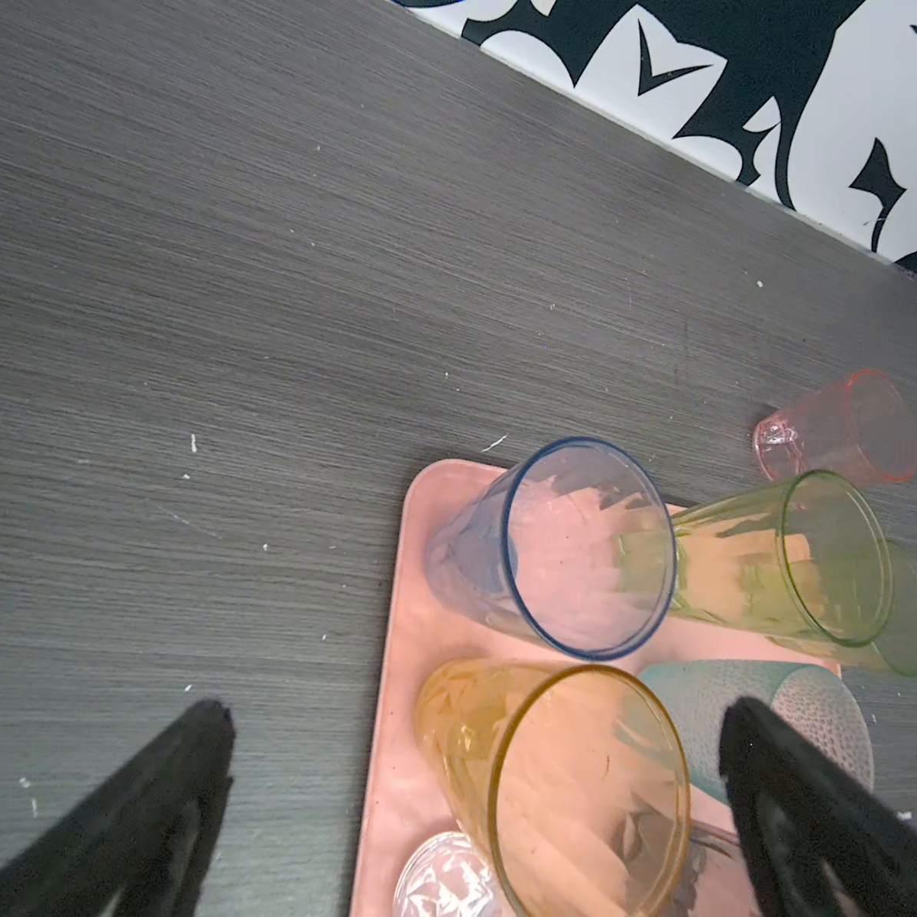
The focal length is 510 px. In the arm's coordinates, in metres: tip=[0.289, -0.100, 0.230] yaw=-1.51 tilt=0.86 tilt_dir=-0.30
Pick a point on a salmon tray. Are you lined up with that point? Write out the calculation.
Salmon tray: pixel (394, 794)
Where the gripper would land if lowered straight down: (317, 660)
Offset right in the image ≈ 0.046 m
Offset up in the image ≈ -0.066 m
Image right, in the arm's axes = (cos(yaw), sin(yaw)) = (cos(-1.51), sin(-1.51)) = (0.061, -0.998)
Image up, in the arm's axes = (-sin(yaw), cos(yaw)) = (0.998, 0.061)
Move = offset right × image right + offset up × image up = 0.046 × (0.061, -0.998) + (-0.066) × (0.998, 0.061) = (-0.063, -0.050) m
Target = tip + move = (0.289, -0.100) + (-0.063, -0.050) = (0.226, -0.150) m
Length of the move = √((-0.063)² + (-0.050)²) = 0.080 m
Lined up (within 0.02 m)? 0.080 ≥ 0.02, so no
